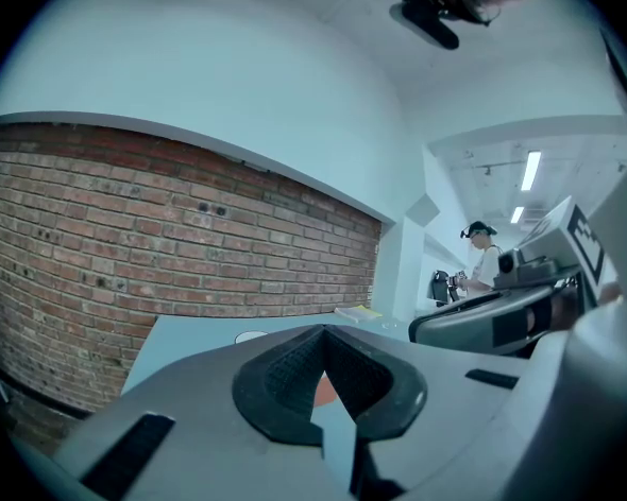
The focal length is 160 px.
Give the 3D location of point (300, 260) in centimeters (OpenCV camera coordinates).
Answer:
(-6.6, 5.0, 79.5)

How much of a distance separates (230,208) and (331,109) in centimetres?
72.8

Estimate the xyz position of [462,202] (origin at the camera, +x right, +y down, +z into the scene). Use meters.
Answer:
(3.469, -1.135, 2.819)

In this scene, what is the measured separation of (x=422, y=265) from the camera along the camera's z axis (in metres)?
1.72

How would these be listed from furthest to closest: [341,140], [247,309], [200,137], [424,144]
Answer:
[424,144]
[341,140]
[247,309]
[200,137]

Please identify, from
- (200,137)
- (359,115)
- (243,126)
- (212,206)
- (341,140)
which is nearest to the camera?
(200,137)

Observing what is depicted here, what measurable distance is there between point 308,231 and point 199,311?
0.61 meters

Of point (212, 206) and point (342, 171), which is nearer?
point (212, 206)

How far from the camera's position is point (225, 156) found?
57.2 centimetres

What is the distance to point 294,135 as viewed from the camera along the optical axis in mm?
595

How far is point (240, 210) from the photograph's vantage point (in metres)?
0.63

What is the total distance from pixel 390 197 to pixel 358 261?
19.20 inches

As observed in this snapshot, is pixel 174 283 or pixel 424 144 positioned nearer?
pixel 174 283

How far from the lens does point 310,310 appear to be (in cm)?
84.2

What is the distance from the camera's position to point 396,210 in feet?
3.41

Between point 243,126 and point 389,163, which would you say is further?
point 389,163

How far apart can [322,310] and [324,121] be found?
1.01 metres

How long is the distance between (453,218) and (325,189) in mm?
2669

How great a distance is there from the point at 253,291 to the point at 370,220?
88.0cm

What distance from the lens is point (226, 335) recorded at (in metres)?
0.48

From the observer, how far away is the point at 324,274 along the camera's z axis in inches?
34.75

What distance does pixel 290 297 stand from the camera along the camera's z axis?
77.2 centimetres

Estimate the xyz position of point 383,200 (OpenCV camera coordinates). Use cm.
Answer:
(44.1, -32.3, 94.5)
